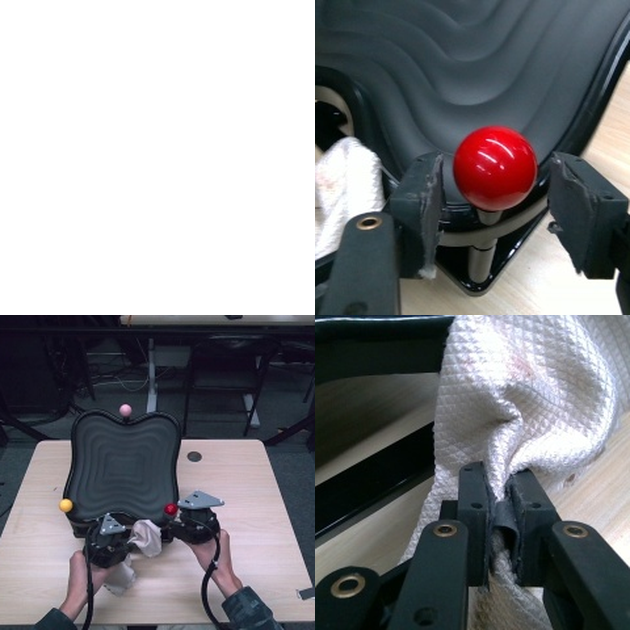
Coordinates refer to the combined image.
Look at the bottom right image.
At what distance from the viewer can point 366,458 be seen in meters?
0.183

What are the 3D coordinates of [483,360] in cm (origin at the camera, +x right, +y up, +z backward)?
(0.3, 3.4, -8.6)

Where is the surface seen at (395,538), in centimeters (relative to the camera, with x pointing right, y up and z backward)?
(-4.5, -3.9, -16.5)

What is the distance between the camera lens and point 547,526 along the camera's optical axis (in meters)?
0.078

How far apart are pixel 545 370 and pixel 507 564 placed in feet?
0.203

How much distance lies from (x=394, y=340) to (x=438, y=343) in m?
0.019

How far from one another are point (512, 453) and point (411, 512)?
97 millimetres

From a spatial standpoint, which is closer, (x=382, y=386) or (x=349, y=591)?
(x=349, y=591)

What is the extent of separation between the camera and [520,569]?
0.080 meters

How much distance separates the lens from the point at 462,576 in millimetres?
56

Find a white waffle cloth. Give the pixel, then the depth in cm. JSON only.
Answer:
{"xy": [532, 399], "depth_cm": 9.2}

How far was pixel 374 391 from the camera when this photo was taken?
21.1cm

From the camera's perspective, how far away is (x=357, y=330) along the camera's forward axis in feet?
0.298

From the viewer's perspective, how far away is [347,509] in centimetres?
16.6

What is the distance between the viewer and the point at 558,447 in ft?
0.316

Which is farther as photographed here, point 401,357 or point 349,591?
point 401,357

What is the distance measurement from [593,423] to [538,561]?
50 mm

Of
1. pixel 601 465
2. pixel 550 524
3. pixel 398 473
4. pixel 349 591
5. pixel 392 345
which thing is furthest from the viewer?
pixel 601 465
